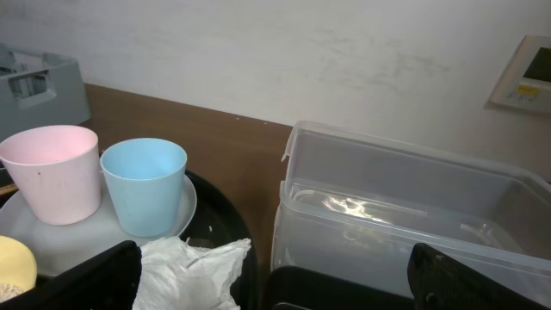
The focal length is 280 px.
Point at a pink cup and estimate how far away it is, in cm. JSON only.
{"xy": [48, 154], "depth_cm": 28.5}
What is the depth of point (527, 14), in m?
0.466
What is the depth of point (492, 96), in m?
0.529
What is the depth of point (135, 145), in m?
0.293
